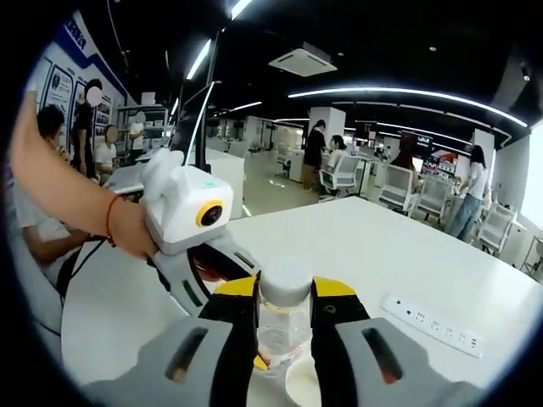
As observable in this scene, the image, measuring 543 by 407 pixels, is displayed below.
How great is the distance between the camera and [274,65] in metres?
2.770

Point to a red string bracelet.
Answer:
(108, 217)

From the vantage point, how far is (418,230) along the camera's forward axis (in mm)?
571

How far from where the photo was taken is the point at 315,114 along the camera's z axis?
15.265 ft

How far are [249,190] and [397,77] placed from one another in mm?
3746

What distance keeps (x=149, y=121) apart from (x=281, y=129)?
12.286 feet

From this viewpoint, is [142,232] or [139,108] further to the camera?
[139,108]

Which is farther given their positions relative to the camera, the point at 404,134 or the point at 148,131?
the point at 148,131

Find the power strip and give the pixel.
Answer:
(433,324)

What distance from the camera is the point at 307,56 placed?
2.236 metres

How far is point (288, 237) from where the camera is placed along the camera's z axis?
47.5 centimetres

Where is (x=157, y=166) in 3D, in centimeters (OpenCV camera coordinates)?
(-9.1, -2.3, 10.7)

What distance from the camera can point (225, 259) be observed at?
0.171 m

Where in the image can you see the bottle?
(282,326)

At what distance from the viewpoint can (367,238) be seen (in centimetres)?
49.6

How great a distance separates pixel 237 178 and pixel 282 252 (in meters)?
1.659

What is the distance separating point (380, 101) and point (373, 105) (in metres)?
0.311

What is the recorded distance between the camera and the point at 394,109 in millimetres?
4108

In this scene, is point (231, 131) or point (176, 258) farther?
point (231, 131)

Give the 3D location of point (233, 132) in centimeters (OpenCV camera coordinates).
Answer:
(-141.9, -194.4, 500.3)
